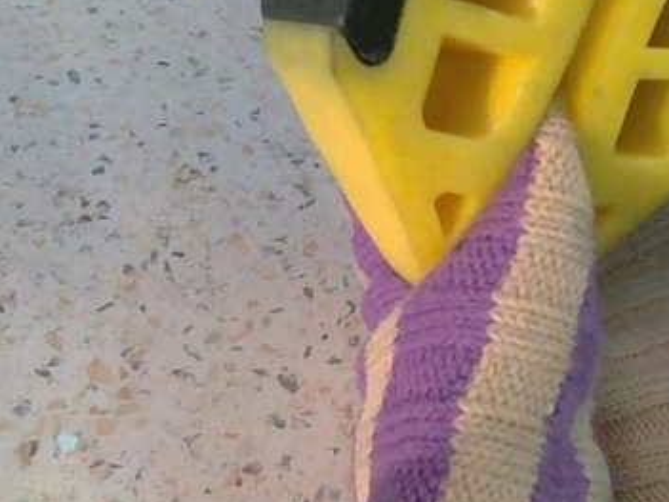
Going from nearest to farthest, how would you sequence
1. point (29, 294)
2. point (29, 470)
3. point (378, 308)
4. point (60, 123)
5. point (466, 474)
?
point (466, 474) → point (378, 308) → point (29, 470) → point (29, 294) → point (60, 123)

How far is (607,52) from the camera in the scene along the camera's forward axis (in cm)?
7.9

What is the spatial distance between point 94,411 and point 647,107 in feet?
0.327

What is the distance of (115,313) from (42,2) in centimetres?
9.3

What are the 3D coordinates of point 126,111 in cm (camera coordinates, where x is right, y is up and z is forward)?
(-4.5, 3.0, 17.6)

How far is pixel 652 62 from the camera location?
0.081 meters

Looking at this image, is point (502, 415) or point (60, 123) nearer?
point (502, 415)

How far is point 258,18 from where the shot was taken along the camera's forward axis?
20.3 centimetres

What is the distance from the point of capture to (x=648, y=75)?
0.268 feet

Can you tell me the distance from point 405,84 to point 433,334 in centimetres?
2.6

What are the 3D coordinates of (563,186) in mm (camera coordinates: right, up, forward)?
(25, 7, 81)

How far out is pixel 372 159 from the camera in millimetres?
80

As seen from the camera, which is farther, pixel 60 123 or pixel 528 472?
pixel 60 123

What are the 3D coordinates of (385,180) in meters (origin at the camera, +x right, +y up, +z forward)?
(0.006, 0.008, 0.082)

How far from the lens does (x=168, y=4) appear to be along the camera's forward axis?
0.201 m

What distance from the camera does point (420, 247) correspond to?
8.9 cm

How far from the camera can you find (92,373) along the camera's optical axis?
0.135m

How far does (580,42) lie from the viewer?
8.2 cm

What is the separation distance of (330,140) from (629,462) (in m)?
0.073

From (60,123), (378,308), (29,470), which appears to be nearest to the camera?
(378,308)

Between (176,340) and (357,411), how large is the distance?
3.6cm

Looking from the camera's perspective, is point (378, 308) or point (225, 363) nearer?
point (378, 308)
